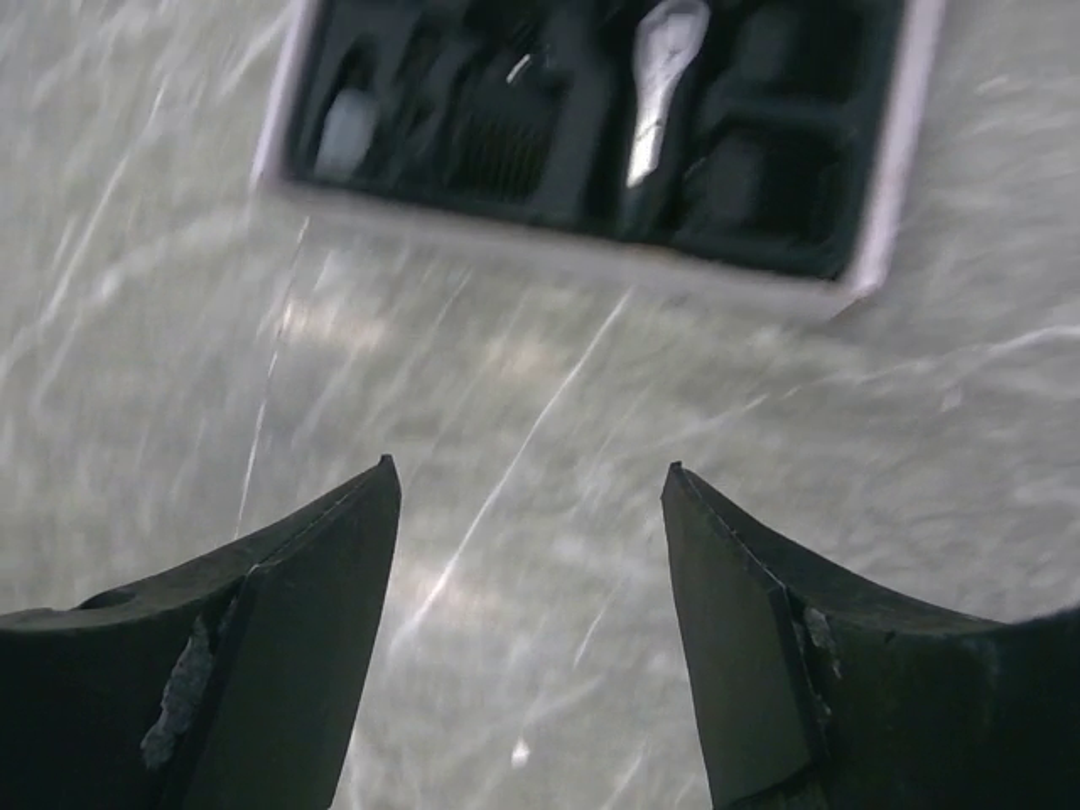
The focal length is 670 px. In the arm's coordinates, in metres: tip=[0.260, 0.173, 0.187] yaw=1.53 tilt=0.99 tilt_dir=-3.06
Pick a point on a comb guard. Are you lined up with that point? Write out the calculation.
Comb guard: pixel (503, 132)
Where the gripper would land if lowered straight down: (609, 477)
Error right in the picture: about -0.041 m
Error up in the picture: about 0.152 m
Picture right, in the arm's axes = (cos(yaw), sin(yaw)) = (cos(1.53), sin(1.53)) = (0.041, 0.999)
Picture up, in the arm's axes = (-sin(yaw), cos(yaw)) = (-0.999, 0.041)
Move = error right * picture right + error up * picture up = -0.041 * (0.041, 0.999) + 0.152 * (-0.999, 0.041) = (-0.154, -0.035) m
Goal = tip + move = (0.260, 0.173) + (-0.154, -0.035) = (0.106, 0.138) m
Length of the move = sqrt((-0.154)^2 + (-0.035)^2) = 0.158 m
Lined up (within 0.02 m)? 0.158 >= 0.02, so no
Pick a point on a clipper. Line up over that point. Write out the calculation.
Clipper: pixel (662, 68)
Where the gripper would land if lowered straight down: (609, 477)
Error right in the picture: about 0.030 m
Error up in the picture: about 0.177 m
Picture right, in the arm's axes = (cos(yaw), sin(yaw)) = (cos(1.53), sin(1.53)) = (0.041, 0.999)
Picture up, in the arm's axes = (-sin(yaw), cos(yaw)) = (-0.999, 0.041)
Move = error right * picture right + error up * picture up = 0.030 * (0.041, 0.999) + 0.177 * (-0.999, 0.041) = (-0.176, 0.037) m
Goal = tip + move = (0.260, 0.173) + (-0.176, 0.037) = (0.084, 0.210) m
Length of the move = sqrt((-0.176)^2 + 0.037^2) = 0.180 m
Lined up before the move (within 0.02 m)? 0.180 >= 0.02, so no
